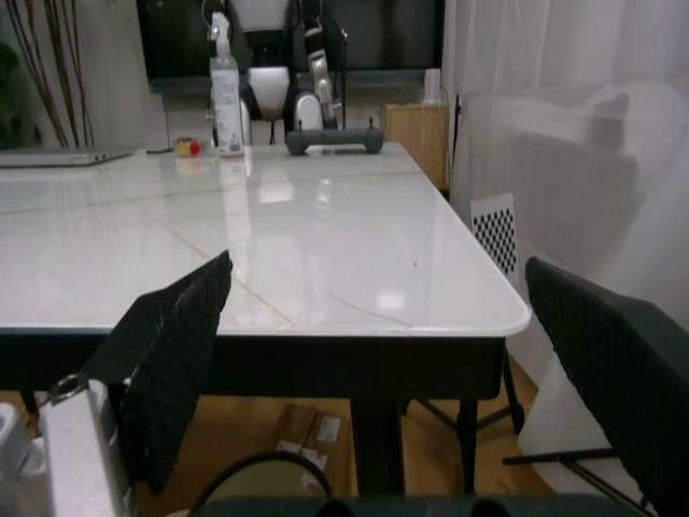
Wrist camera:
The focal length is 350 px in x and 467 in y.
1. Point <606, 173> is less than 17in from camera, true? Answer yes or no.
no
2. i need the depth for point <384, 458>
The camera is 12.3in from point <384, 458>.
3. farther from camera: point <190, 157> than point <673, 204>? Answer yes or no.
yes
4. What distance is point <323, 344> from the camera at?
8.3in or so.
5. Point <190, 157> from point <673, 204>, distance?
38.3in
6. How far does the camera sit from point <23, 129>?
About 101.7in.
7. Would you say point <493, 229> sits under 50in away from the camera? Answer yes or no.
yes
